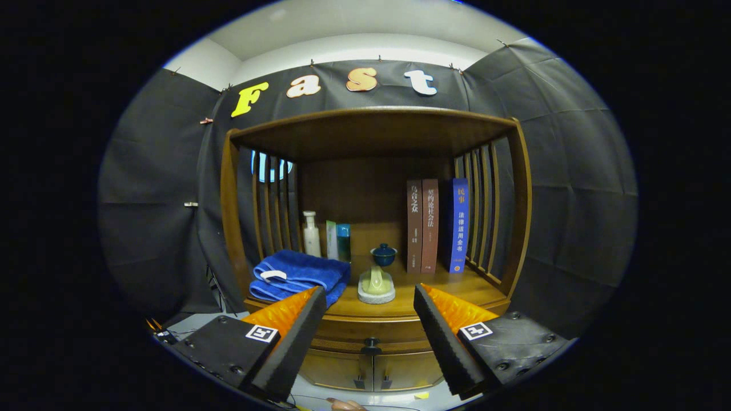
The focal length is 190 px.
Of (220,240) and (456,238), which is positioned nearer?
(456,238)

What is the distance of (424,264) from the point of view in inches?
17.41

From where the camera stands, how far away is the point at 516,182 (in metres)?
0.26

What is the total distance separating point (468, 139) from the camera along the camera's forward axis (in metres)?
0.35

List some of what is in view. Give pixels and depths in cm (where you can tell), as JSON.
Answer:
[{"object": "small dark blue lidded cup", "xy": [383, 254], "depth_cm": 48.3}, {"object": "small yellow scrap", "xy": [422, 395]}, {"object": "white bottle", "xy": [311, 234], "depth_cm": 50.2}, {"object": "brown wooden drawer", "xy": [365, 331], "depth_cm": 26.0}, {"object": "folded blue towel", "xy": [299, 274], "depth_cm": 33.0}, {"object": "brown wooden cabinet", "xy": [516, 228], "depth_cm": 25.9}]

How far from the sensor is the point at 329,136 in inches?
13.63

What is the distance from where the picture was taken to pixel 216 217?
0.88 m

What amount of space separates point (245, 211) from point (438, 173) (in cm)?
102.4

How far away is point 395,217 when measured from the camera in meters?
0.60

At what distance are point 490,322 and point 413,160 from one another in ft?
1.94

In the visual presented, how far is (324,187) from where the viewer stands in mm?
612

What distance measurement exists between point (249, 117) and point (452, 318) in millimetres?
1410

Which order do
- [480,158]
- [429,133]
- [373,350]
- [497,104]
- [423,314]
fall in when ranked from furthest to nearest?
[497,104], [480,158], [429,133], [373,350], [423,314]

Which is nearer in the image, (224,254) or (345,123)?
(345,123)

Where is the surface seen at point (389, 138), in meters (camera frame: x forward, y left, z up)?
(0.380, -0.044, 0.189)

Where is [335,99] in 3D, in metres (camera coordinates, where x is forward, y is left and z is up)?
(0.926, 0.210, 0.802)

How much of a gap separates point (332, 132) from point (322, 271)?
31.5cm

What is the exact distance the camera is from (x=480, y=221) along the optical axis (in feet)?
1.45
